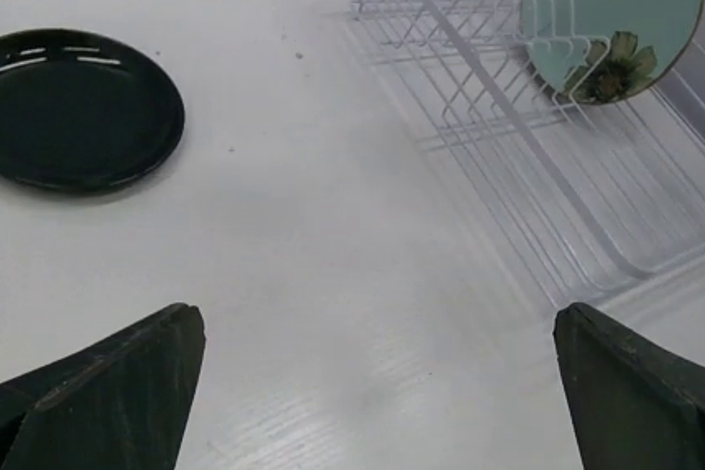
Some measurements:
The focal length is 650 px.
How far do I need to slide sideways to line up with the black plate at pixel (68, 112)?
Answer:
23.0 cm to the left
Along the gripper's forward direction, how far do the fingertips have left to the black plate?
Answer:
27.1 cm
